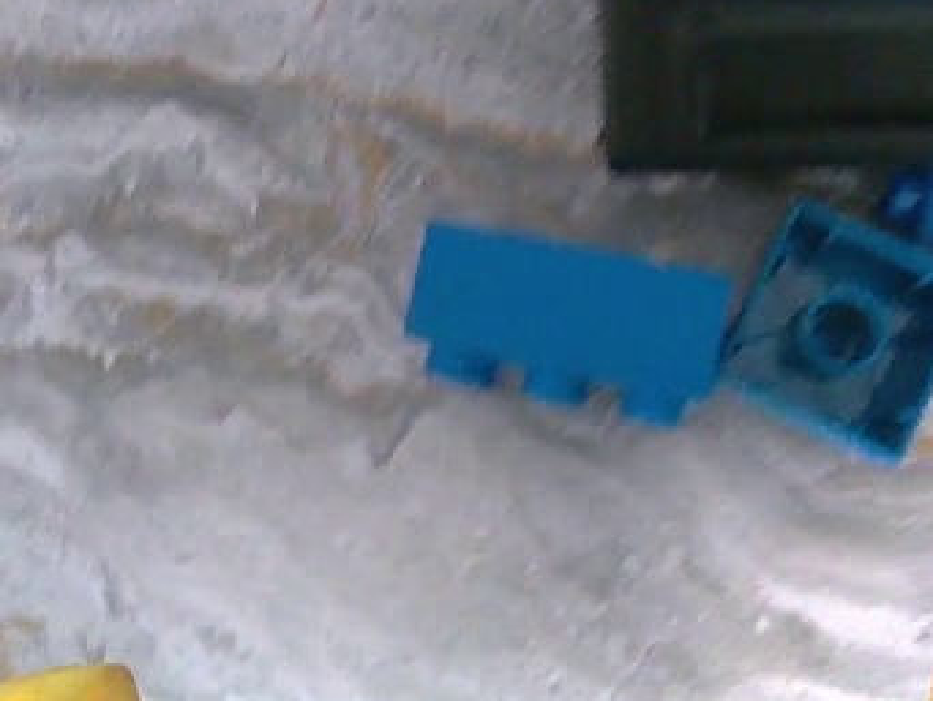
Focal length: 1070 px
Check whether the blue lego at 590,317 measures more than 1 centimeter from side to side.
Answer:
yep
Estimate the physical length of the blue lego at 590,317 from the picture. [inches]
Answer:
1.9
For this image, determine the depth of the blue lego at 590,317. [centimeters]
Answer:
16.3
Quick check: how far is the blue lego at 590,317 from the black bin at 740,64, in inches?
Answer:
1.7
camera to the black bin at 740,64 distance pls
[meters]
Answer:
0.155
